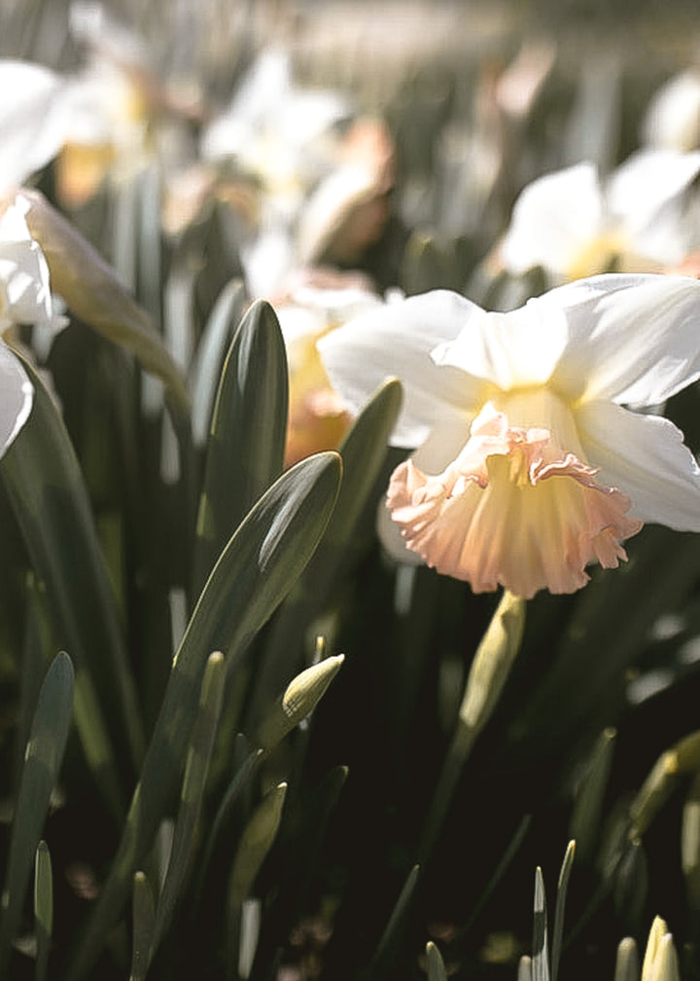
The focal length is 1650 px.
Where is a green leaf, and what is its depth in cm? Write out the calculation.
Position in the image: (332, 543)
Endpoints: (256, 723), (397, 381)
Size in the image = sqrt((397 - 256)^2 + (723 - 381)^2) = 370 px
True size: about 7.1 cm
Distance = focal length * true size / size in the image = 1650 * 7.1 / 370 = 31.7 cm
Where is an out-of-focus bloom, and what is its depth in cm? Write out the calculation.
Position in the image: (306, 367)
Endpoints: (306, 455), (326, 271)
Size in the image = sqrt((326 - 306)^2 + (455 - 271)^2) = 185 px
True size: about 3.8 cm
Distance = focal length * true size / size in the image = 1650 * 3.8 / 185 = 33.9 cm
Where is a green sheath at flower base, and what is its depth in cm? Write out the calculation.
Position in the image: (493, 662)
Endpoints: (469, 730), (516, 597)
Size in the image = sqrt((516 - 469)^2 + (730 - 597)^2) = 141 px
True size: about 2.6 cm
Distance = focal length * true size / size in the image = 1650 * 2.6 / 141 = 30.4 cm
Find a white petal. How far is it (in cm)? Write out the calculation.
Position in the image: (403, 361)
Endpoints: (328, 334), (482, 390)
Size in the image = sqrt((482 - 328)^2 + (390 - 334)^2) = 164 px
True size: about 3.0 cm
Distance = focal length * true size / size in the image = 1650 * 3.0 / 164 = 30.2 cm
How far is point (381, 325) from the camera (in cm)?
29.9
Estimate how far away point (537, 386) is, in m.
0.303
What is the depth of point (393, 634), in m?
0.365
